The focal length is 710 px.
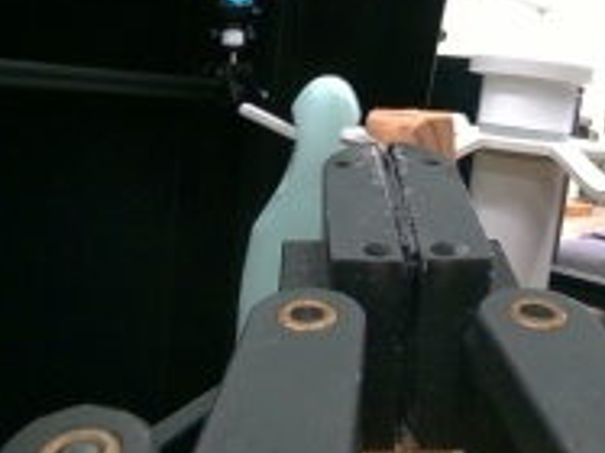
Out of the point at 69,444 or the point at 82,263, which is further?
the point at 82,263

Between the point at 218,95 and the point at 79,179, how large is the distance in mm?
306

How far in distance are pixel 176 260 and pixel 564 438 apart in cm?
134.3

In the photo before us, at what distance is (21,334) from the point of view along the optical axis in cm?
119.7

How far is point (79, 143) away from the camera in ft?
3.900

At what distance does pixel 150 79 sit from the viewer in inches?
48.44

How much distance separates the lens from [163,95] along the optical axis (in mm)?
1267

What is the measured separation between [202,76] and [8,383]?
2.066 ft

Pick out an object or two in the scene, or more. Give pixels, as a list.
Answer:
- pale teal whisk handle [292, 211]

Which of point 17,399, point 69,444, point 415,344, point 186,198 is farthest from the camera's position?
point 186,198

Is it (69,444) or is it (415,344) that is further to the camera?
(415,344)

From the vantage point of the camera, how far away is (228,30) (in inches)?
52.22

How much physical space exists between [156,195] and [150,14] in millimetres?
328

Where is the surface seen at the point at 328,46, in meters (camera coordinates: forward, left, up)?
(1.381, -0.053, 0.359)

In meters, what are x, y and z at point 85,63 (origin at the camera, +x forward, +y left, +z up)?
(1.159, 0.354, 0.270)

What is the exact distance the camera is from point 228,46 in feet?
4.361

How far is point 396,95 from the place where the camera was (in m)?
1.327

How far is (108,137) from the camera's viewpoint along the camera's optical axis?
4.019 ft
